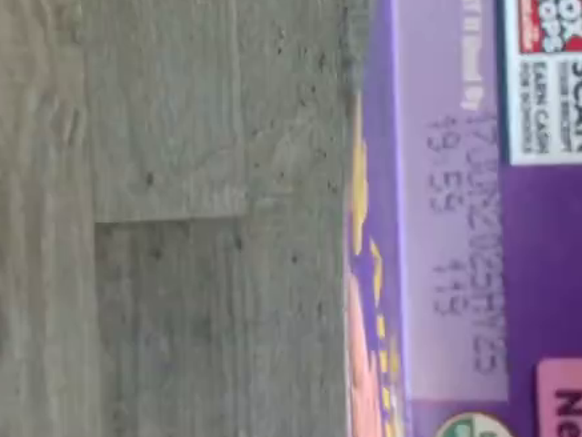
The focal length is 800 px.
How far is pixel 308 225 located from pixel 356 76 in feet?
0.295

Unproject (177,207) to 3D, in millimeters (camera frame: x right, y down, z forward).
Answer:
(-64, -6, 455)

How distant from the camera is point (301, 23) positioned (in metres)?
0.460

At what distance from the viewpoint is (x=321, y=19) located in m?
0.460

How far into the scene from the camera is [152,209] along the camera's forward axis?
0.454 metres

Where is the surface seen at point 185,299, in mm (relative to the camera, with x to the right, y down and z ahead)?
(-59, 45, 452)

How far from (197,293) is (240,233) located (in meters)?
0.041

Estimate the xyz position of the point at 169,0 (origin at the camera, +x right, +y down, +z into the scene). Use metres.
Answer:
(-0.069, -0.124, 0.459)

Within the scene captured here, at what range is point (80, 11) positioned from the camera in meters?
0.459

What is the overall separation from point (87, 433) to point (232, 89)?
0.680 feet

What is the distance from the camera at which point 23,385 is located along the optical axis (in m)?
0.450

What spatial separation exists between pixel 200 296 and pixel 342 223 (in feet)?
0.296

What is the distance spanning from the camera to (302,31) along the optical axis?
18.09 inches

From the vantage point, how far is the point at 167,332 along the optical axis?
0.452 meters

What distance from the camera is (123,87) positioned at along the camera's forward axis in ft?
1.501

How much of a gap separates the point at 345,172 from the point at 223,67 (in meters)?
0.092

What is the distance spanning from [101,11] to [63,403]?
0.220m

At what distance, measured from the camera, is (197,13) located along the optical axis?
18.07 inches
